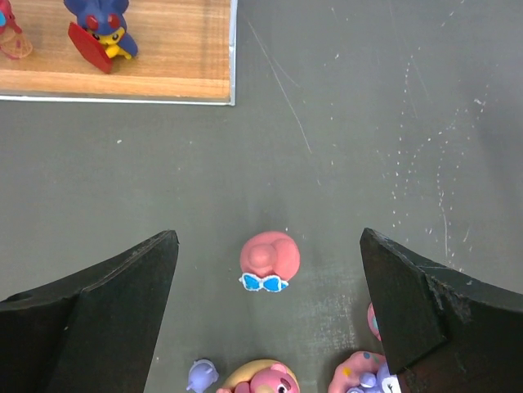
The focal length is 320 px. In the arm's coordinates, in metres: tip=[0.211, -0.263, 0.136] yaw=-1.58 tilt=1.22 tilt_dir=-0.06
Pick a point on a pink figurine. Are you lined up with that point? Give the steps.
Pink figurine: pixel (270, 257)
Spot straight below the gripper: (256, 257)
Gap right in the image ~ 0.009 m
Gap up in the image ~ 0.000 m
Image right, in the arm's axes = (cos(yaw), sin(yaw)) = (cos(-1.58), sin(-1.58)) = (-0.009, -1.000)
Image up, in the arm's axes = (-sin(yaw), cos(yaw)) = (1.000, -0.009)
Move = gap right * image right + gap up * image up = 0.009 * (-0.009, -1.000) + 0.000 * (1.000, -0.009) = (0.000, -0.009) m
Target = tip + move = (0.211, -0.263) + (0.000, -0.009) = (0.211, -0.272) m
Distance to move = sqrt(0.000**2 + (-0.009)**2) = 0.009 m
Lined up (within 0.02 m)? 0.009 < 0.02, so yes
